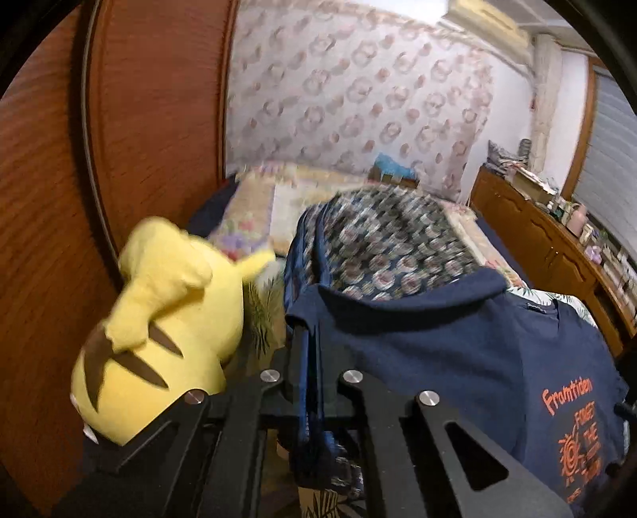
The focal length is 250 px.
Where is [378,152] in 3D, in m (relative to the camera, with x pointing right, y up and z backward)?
(0.526, 0.934, -1.758)

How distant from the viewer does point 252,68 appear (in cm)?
135.8

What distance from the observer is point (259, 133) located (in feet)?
5.557

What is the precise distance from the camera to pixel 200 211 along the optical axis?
71.9 centimetres

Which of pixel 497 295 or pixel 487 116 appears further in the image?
pixel 487 116

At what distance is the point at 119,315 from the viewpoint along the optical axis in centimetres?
21.2

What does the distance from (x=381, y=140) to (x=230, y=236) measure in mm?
1612

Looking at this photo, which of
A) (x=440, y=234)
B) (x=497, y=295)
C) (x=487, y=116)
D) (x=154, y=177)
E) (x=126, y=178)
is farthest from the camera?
(x=487, y=116)

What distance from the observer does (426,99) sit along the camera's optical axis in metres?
1.441

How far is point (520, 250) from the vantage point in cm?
129.6

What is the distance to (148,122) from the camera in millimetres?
412

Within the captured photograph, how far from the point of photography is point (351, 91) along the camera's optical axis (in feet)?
4.825

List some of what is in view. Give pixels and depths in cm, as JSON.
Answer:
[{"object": "yellow plush", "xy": [159, 318], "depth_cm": 26.6}]

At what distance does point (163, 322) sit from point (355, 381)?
0.283 meters

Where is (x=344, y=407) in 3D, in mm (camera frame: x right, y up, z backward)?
(10, -42, -66)

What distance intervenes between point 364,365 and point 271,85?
1972mm

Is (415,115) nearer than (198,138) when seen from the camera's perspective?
No

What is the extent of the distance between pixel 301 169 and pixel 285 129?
767 mm
